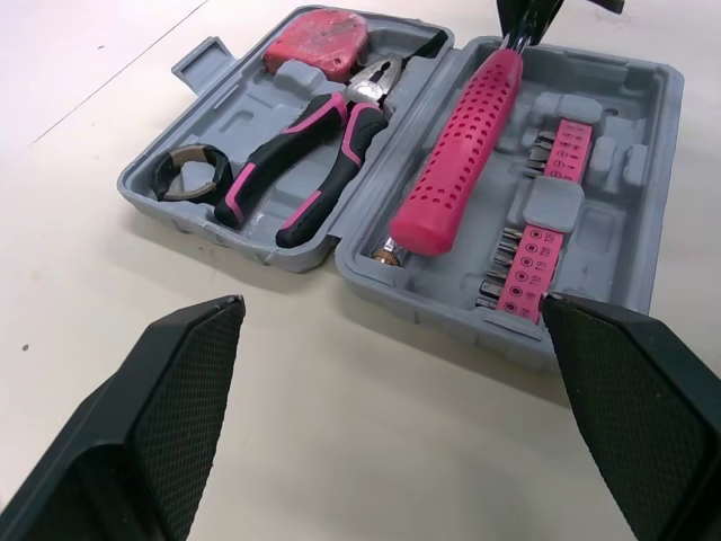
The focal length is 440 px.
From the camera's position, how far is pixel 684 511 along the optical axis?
5.9 centimetres

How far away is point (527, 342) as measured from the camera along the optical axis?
0.151 meters

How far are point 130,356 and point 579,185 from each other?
0.615 feet

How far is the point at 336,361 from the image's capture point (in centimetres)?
17.0

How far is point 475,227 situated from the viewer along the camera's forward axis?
199 millimetres

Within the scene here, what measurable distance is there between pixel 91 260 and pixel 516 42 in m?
0.227

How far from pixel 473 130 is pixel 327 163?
7.9cm

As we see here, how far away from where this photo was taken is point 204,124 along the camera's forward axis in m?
0.246

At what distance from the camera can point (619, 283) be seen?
0.172m

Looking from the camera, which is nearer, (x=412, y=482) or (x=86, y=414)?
(x=86, y=414)

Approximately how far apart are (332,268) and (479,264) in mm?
63

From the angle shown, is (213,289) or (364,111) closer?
(213,289)

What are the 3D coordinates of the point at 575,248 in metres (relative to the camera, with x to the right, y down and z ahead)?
(0.092, -0.010, 0.190)

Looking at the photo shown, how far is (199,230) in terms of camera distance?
0.666ft

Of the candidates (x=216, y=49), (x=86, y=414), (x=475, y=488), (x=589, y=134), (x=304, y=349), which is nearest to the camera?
(x=86, y=414)

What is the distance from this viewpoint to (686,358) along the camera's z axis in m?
0.065

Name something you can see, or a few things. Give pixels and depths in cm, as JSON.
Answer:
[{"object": "pliers", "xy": [274, 160], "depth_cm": 22.2}, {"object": "tape measure", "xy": [318, 35], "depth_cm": 26.9}, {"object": "pink bit strip", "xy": [531, 273], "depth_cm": 17.2}, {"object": "black roll", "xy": [186, 171], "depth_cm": 22.7}]

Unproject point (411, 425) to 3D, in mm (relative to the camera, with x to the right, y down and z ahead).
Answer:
(18, 53, 154)
